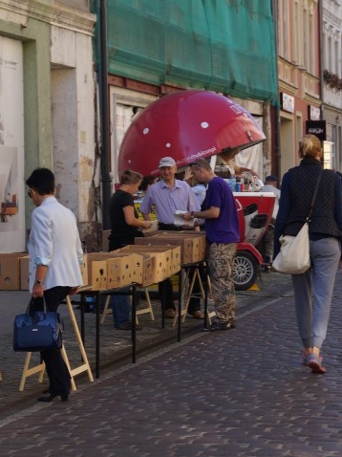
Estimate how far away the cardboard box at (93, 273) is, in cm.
1085.9
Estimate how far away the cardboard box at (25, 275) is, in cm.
1028.1
